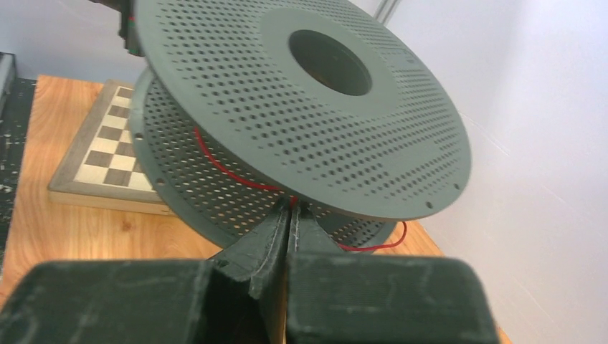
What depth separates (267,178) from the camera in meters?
0.106

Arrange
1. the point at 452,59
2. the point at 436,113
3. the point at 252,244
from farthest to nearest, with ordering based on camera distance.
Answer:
the point at 452,59 → the point at 436,113 → the point at 252,244

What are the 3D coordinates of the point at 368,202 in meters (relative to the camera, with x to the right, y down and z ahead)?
(0.026, 0.013, 0.120)

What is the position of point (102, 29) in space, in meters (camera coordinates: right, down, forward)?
(-0.370, -0.263, 0.566)

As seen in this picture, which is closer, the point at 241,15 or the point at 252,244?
the point at 252,244

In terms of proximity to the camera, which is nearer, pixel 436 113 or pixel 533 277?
pixel 436 113

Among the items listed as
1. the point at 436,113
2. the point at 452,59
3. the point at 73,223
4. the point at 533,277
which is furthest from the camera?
the point at 452,59

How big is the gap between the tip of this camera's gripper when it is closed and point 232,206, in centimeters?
3.3

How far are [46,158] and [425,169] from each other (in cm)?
50.1

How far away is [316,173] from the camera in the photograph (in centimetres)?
11.6

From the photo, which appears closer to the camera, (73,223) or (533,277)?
(73,223)

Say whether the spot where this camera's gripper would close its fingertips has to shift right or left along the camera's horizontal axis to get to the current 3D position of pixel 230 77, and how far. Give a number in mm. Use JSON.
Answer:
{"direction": "left", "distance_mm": 22}

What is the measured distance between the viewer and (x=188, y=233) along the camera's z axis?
438mm

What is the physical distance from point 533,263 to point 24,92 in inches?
36.17

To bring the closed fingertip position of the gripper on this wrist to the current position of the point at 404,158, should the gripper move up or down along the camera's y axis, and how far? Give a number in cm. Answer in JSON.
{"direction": "up", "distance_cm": 2.4}

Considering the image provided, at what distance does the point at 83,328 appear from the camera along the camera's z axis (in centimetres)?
3.0

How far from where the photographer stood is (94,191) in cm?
39.5

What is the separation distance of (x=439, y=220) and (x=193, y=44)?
0.668 m

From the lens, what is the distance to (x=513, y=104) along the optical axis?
0.559 m

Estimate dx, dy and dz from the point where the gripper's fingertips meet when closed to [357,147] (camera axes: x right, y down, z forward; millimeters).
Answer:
(31, -28, -13)

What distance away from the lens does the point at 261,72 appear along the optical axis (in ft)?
0.446

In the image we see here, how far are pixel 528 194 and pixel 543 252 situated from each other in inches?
3.94

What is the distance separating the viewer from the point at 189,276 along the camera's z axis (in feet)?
0.111

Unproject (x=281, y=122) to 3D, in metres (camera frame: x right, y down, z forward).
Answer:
(-0.008, -0.019, 0.123)

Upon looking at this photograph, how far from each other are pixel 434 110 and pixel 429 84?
0.030m

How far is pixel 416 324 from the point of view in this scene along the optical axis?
29mm
